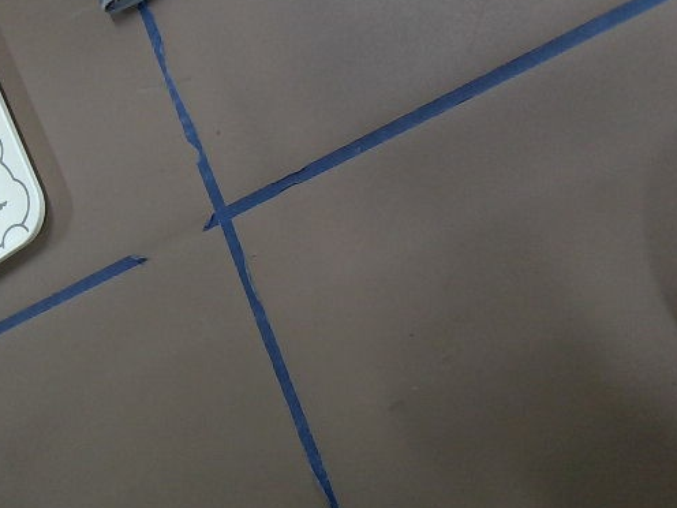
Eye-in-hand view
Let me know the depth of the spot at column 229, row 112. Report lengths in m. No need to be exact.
0.46

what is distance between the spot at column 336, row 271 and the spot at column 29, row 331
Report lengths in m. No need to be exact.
0.27

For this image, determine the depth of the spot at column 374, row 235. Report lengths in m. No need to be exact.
0.43

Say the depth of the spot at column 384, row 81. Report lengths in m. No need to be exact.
0.42

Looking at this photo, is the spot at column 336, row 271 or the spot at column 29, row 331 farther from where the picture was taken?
spot at column 29, row 331

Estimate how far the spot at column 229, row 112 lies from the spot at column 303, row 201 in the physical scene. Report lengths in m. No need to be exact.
0.09

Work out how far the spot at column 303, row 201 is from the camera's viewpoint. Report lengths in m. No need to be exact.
0.44

